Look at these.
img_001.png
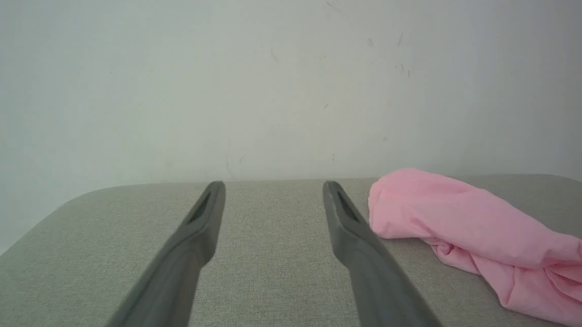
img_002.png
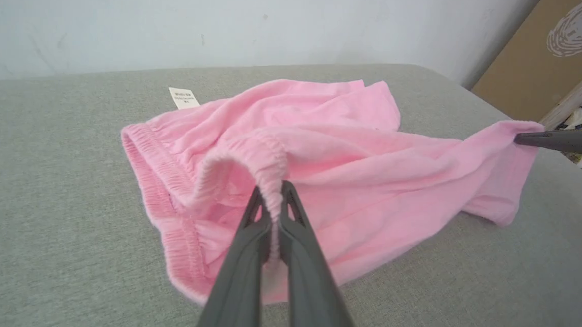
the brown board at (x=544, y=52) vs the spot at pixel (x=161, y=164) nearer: the spot at pixel (x=161, y=164)
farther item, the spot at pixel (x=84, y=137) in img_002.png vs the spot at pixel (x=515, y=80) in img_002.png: the spot at pixel (x=515, y=80) in img_002.png
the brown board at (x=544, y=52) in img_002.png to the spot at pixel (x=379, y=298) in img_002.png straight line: 39 inches
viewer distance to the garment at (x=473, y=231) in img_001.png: 11 inches
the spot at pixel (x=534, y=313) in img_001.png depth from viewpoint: 9 inches
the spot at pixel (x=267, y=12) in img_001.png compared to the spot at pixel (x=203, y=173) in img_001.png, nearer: the spot at pixel (x=267, y=12) in img_001.png
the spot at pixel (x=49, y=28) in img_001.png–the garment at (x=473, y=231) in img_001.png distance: 31 inches
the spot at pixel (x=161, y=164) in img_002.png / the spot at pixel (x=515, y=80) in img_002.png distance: 44 inches
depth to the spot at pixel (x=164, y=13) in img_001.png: 19 inches
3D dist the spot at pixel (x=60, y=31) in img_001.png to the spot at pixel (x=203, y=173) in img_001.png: 16 inches
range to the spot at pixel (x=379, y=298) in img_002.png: 7 inches
